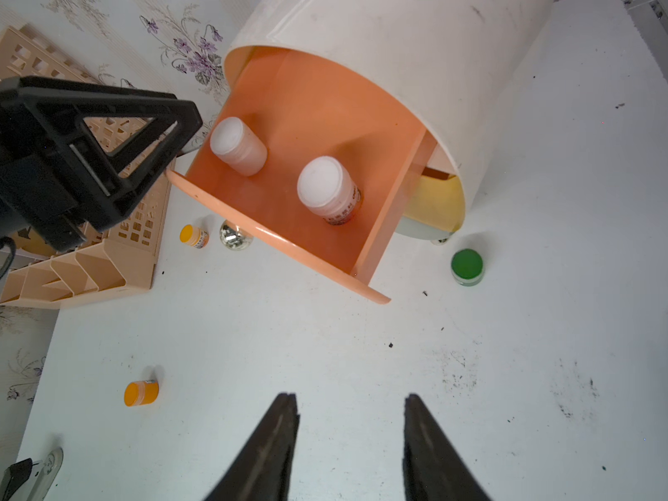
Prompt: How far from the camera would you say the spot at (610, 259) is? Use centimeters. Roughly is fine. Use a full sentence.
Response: The z-distance from the camera to the spot at (610, 259) is 27 cm.

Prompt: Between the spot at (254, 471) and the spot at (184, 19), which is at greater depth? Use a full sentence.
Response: Looking at the spot at (254, 471) and the spot at (184, 19), the one further back is the spot at (184, 19).

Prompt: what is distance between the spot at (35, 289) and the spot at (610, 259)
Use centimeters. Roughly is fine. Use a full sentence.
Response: The spot at (610, 259) lies at a distance from the spot at (35, 289) of about 93 cm.

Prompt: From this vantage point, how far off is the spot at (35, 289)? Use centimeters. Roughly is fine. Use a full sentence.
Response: The range from the camera to the spot at (35, 289) is 58 cm.

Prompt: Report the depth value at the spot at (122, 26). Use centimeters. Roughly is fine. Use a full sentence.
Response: The image puts the spot at (122, 26) at a depth of 44 cm.

